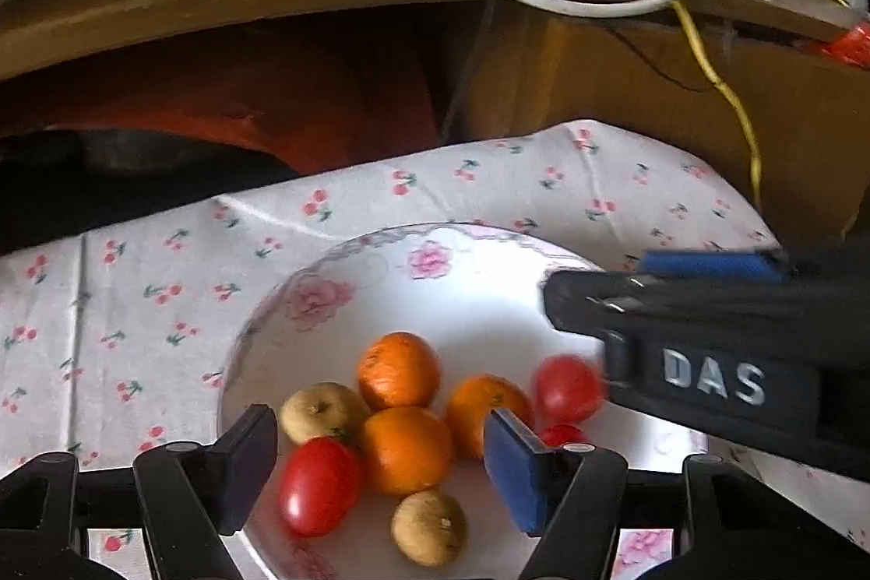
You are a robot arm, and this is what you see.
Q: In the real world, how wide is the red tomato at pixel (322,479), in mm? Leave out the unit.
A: 25
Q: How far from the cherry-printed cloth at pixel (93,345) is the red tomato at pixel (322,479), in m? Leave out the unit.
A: 0.141
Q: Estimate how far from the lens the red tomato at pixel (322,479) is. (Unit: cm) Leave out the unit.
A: 17.8
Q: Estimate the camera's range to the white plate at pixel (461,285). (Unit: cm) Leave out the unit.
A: 26.2
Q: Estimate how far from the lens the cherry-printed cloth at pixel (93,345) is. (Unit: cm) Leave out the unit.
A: 24.9
